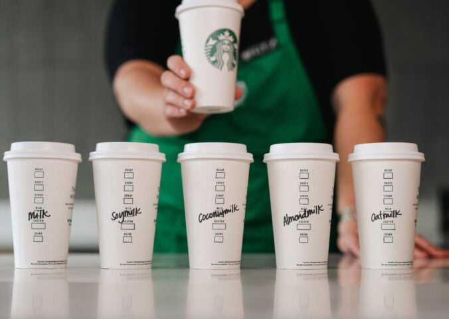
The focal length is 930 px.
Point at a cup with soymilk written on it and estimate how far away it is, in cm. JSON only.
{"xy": [126, 202], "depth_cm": 109.9}
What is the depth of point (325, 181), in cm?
111.5
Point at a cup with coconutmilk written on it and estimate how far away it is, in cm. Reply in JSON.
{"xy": [215, 203], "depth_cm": 110.4}
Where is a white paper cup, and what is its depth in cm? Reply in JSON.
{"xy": [42, 201], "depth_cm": 109.3}
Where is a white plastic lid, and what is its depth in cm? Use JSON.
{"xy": [42, 151], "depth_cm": 109.3}
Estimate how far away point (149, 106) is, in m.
1.60
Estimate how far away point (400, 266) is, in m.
1.12
